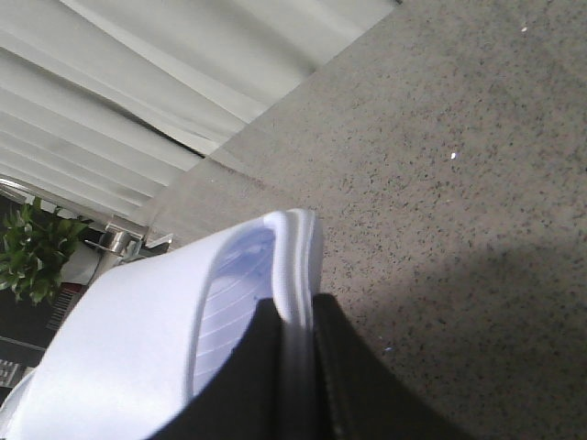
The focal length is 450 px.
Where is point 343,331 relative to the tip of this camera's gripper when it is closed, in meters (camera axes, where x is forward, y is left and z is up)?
(-0.023, -0.009, 0.006)

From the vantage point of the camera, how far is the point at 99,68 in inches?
30.30

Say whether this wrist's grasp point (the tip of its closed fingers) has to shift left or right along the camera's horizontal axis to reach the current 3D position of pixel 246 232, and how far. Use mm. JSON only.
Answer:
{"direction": "left", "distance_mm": 19}

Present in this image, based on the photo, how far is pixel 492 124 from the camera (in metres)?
0.30

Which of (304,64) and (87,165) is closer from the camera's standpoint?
(304,64)

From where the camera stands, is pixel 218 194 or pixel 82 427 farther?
pixel 218 194

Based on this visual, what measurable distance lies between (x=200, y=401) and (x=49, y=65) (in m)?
0.92

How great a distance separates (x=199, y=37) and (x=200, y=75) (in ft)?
0.26

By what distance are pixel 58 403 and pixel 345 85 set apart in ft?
1.46

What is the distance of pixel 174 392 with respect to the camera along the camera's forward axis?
138 millimetres

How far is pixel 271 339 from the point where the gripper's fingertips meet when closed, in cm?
2.8

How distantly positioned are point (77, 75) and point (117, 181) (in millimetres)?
582

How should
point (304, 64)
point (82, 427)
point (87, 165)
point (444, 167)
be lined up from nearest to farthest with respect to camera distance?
point (82, 427)
point (444, 167)
point (304, 64)
point (87, 165)

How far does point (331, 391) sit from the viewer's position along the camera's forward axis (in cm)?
7.3

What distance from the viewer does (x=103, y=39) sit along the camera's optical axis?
0.72 m

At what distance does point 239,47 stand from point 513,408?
58.1cm

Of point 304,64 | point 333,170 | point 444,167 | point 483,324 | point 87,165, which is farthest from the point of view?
point 87,165

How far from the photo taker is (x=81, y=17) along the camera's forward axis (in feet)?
2.28

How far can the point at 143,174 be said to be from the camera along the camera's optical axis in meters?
1.25

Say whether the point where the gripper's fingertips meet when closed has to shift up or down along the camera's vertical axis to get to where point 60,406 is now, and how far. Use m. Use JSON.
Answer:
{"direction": "down", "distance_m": 0.048}

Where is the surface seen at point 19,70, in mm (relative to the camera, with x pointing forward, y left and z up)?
(896, 548, 278)

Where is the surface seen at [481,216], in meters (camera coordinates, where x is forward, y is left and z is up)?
(0.276, -0.113, -0.004)

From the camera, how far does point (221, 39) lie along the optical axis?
0.65 meters

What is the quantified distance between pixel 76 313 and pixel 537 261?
8.90 inches

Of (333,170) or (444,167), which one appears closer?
(444,167)

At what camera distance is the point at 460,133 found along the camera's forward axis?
0.33m

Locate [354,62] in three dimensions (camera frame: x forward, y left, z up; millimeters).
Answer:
(542, -69, 178)
